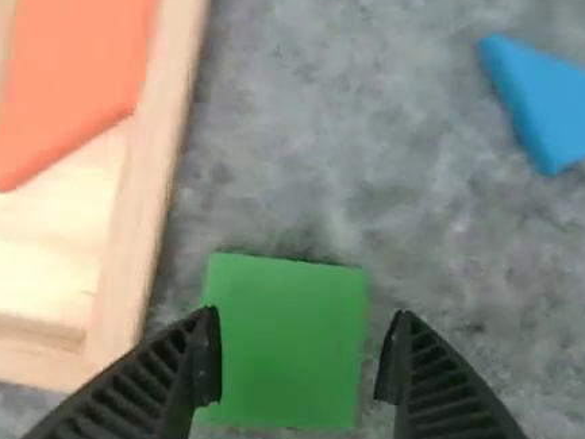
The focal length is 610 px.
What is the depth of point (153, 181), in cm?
13.5
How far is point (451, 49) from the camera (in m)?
0.147
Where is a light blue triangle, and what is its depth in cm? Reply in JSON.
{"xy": [565, 108], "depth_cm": 14.1}
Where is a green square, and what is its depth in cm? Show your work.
Position in the image: (285, 342)
Endpoints: (279, 426), (285, 260)
Size in the image = sqrt((285 - 279)^2 + (426 - 260)^2) = 166 px
True size: about 3.6 cm
Distance from the camera = focal length * true size / size in the image = 610 * 3.6 / 166 = 13.2 cm
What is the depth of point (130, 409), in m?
0.096
